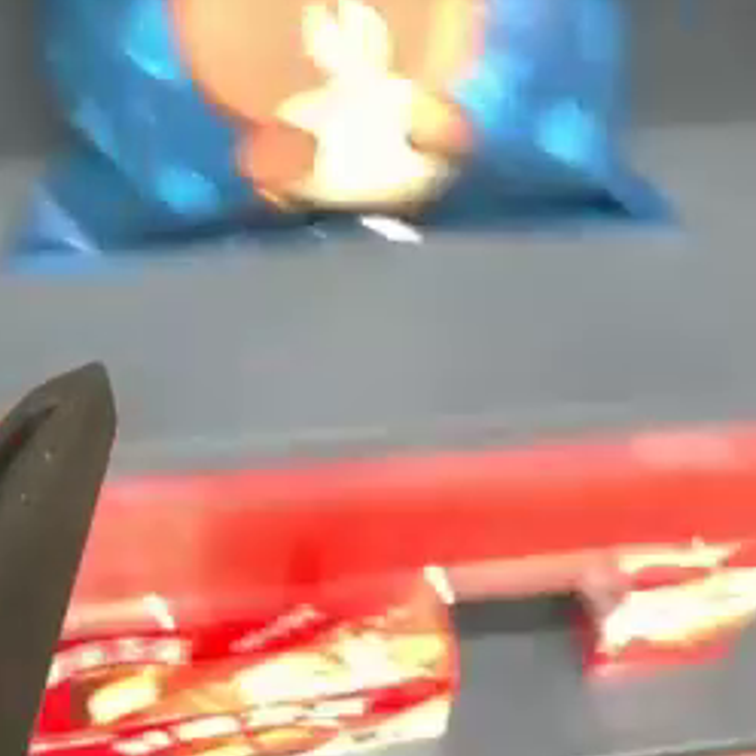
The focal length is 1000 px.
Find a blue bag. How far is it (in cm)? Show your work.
Location: (336, 47)
Edge pixels: (49, 76), (624, 35)
Span in the image = √((624 − 49)² + (76 − 35)²) = 576 px
Actual span ≈ 18.2 cm
Depth = focal length × actual span / span in the image = 1000 × 18.2 / 576 = 31.6 cm
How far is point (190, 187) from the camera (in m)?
0.305
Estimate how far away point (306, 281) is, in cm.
30.8
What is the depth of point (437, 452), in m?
0.275
